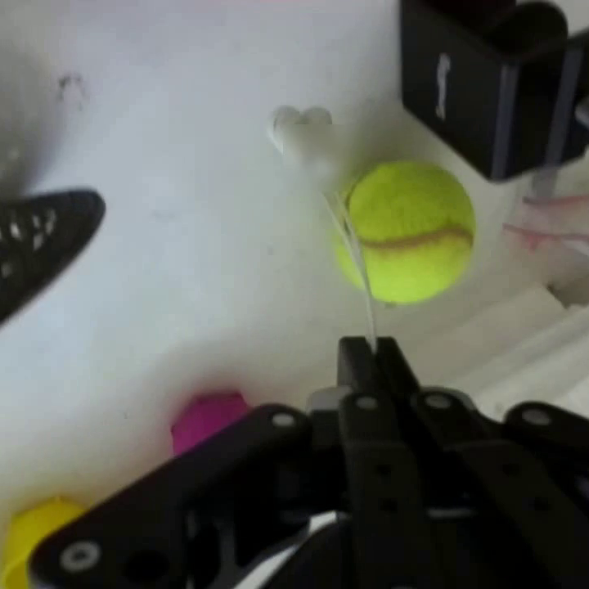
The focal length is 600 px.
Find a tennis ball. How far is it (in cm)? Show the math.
Location: (407, 203)
Opposite edges: (395, 162), (436, 294)
Apparent size = sqrt((436 - 395)^2 + (294 - 162)^2) = 138 px
True size ≈ 6.4 cm
Distance from the camera = focal length * true size / apparent size = 600 * 6.4 / 138 = 27.8 cm
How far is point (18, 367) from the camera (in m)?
0.29
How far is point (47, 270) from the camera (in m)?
0.18
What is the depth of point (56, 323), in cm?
27.6
